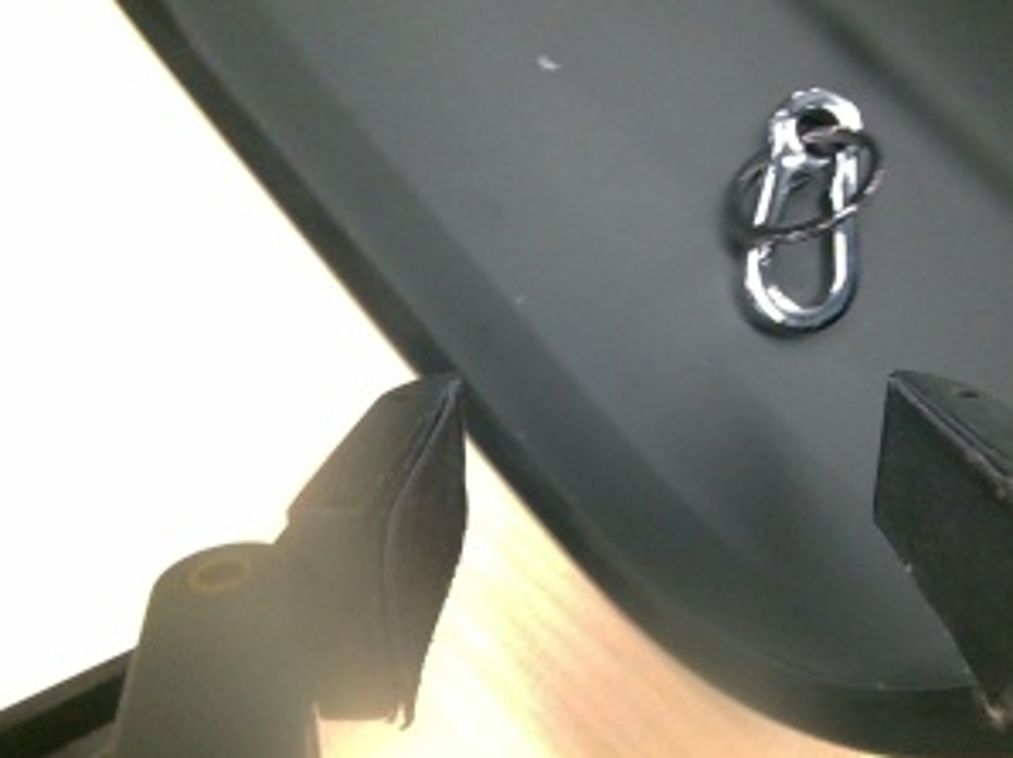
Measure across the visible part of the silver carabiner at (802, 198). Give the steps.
Actual size ≈ 5.2 cm
Edges: (777, 326), (824, 90)
Size in the image = √((824 - 777)² + (326 - 90)²) = 241 px
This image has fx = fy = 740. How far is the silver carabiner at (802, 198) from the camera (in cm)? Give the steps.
Depth = focal length · actual size / size in the image = 740 · 5.2 / 241 = 16.0 cm
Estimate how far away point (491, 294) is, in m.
0.157
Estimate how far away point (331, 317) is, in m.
0.159
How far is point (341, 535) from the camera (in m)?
0.067
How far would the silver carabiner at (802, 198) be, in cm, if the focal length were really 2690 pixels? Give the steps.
Depth = focal length · actual size / size in the image = 2690 · 5.2 / 241 = 58.0 cm
